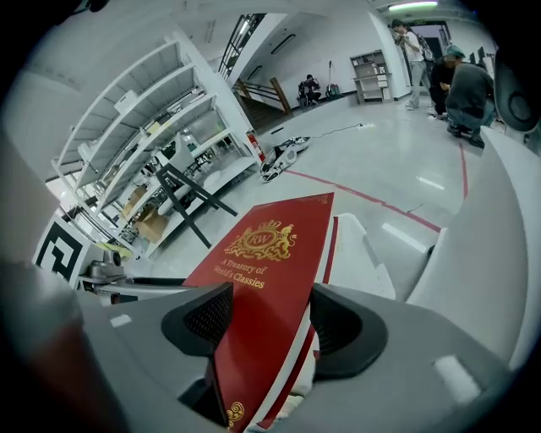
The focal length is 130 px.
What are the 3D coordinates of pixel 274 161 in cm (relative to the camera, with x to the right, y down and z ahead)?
(4.7, -66.9, 136.7)

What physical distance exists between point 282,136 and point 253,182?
0.874 meters

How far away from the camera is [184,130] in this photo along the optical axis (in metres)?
1.290

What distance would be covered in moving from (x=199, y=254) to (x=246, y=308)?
1019 mm

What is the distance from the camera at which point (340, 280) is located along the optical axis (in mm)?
400

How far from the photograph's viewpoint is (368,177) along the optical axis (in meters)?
0.637

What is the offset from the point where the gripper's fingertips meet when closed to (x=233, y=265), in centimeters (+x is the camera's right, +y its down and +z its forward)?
(-2.8, -1.0, 1.0)

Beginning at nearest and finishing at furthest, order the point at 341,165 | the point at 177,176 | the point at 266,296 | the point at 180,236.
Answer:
the point at 266,296, the point at 177,176, the point at 341,165, the point at 180,236

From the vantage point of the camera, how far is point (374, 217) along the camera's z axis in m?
0.475

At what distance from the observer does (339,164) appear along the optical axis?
0.850 m

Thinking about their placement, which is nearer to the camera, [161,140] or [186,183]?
[186,183]

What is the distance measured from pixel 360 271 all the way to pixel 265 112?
4954mm

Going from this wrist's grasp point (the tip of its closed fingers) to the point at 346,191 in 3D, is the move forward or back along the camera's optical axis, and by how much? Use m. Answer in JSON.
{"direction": "forward", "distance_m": 0.547}

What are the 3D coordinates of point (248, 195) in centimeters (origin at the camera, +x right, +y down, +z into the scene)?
(-20.9, -23.3, 119.0)

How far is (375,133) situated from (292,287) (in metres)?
1.627

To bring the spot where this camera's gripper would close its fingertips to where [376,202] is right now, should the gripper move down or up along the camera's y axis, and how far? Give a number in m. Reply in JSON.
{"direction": "up", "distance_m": 0.140}

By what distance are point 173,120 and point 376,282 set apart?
168.2 centimetres

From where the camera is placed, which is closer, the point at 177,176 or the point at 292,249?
the point at 292,249

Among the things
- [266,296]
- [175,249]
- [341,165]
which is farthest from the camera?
[175,249]

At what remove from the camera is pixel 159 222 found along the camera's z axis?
1.320 meters

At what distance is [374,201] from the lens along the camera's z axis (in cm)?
52.5

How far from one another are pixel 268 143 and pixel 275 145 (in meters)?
0.113

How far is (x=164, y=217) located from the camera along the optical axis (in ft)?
4.757

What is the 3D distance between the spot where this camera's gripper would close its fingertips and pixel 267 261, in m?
0.018

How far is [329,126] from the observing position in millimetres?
1587

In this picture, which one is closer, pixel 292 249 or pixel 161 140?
pixel 292 249

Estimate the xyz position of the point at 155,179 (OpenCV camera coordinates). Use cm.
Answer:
(-118.0, -42.1, 103.2)
